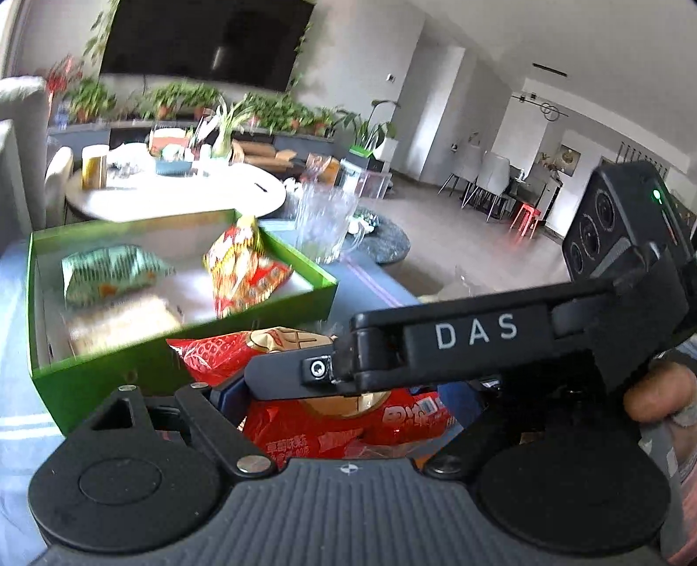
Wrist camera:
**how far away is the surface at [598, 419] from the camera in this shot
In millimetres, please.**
65 mm

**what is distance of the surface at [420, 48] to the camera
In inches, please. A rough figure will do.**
130 in

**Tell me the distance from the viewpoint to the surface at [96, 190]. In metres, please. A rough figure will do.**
0.70 m

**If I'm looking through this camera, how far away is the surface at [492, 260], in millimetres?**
2729 mm

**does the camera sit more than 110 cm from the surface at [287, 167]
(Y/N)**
Y

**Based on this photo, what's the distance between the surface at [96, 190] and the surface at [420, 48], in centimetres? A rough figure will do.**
409 cm

